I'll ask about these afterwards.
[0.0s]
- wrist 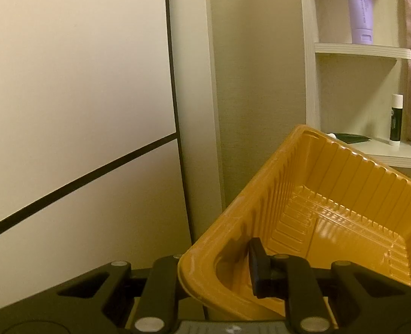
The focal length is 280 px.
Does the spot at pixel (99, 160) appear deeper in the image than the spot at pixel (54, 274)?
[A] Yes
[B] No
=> A
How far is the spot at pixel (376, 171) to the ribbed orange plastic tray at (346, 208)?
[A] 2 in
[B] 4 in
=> A
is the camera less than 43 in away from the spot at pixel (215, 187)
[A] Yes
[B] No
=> A
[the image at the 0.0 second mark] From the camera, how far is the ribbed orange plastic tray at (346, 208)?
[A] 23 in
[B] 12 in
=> B
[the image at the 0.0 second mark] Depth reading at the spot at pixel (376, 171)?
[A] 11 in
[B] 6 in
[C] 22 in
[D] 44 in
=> A
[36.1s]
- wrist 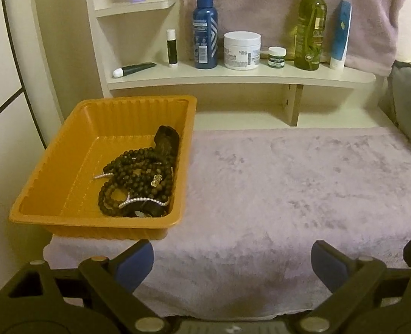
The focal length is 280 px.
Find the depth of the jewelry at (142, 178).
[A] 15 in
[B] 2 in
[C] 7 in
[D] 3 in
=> A
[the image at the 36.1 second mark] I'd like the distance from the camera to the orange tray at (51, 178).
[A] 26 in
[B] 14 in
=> B
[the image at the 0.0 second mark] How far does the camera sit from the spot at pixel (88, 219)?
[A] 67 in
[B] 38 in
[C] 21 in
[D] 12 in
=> D
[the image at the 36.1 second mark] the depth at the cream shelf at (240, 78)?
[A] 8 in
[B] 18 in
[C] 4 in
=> B
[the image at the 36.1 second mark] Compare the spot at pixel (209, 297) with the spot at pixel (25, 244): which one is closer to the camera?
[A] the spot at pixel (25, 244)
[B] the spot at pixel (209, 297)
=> B
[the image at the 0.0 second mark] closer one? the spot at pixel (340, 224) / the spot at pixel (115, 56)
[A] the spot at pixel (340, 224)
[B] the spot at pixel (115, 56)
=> A
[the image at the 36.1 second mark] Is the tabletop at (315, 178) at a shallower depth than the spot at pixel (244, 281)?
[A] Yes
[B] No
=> B
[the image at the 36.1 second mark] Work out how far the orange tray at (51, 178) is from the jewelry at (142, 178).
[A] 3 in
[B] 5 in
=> B
